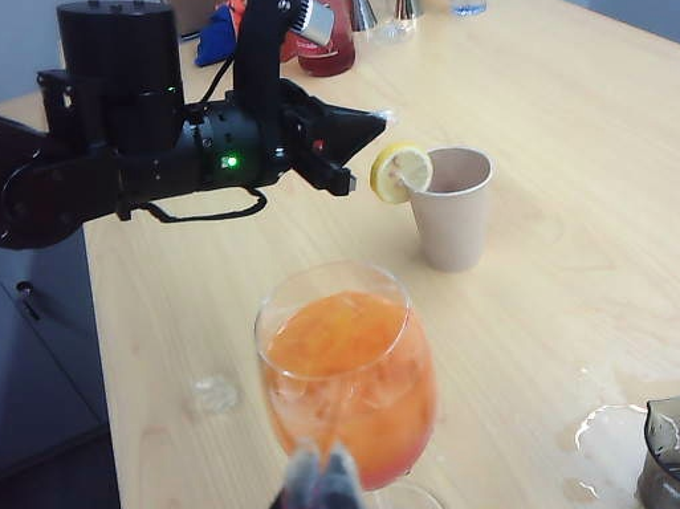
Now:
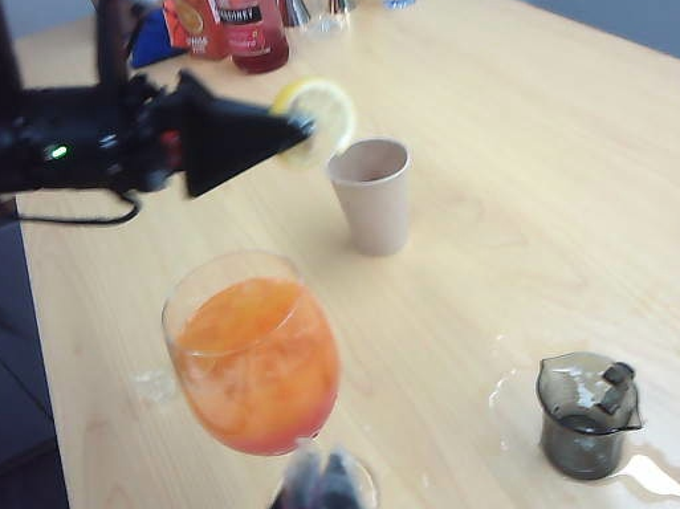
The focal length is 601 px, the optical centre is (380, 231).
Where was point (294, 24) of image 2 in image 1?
[361, 28]
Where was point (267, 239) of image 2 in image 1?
[331, 246]
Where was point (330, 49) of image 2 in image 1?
[397, 55]
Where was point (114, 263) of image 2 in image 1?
[175, 261]
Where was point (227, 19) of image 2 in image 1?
hidden
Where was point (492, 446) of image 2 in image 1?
[581, 491]
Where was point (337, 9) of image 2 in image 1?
[404, 15]
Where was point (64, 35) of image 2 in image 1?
hidden
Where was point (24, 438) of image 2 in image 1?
[66, 429]
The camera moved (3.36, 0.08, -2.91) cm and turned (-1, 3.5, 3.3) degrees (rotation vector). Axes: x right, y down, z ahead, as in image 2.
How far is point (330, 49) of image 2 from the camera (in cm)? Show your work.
Match in image 1: (397, 55)
Lens distortion: small
Corrected for the turn = (397, 55) rotated by (1, -3.5, -3.3) degrees = (350, 44)
Parallax in x = 350 - 330 = 20 px
Pixels from centre = 350 - 380 = -30 px
Depth = (focal length * move right - pixels from centre * move ahead) / parallax = (601 * 3.36 - (-30) * (-2.91)) / 20 = (2019.36 - 87.3) / 20 = 1932.06 / 20 = 96.6 cm
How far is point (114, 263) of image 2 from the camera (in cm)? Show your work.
Match in image 1: (175, 261)
Lens distortion: small
Corrected for the turn = (175, 261) rotated by (1, -3.5, -3.3) degrees = (135, 264)
Parallax in x = 135 - 114 = 21 px
Pixels from centre = 135 - 380 = -245 px
Depth = (focal length * move right - pixels from centre * move ahead) / parallax = (601 * 3.36 - (-245) * (-2.91)) / 21 = (2019.36 - 712.95) / 21 = 1306.41 / 21 = 62.2 cm
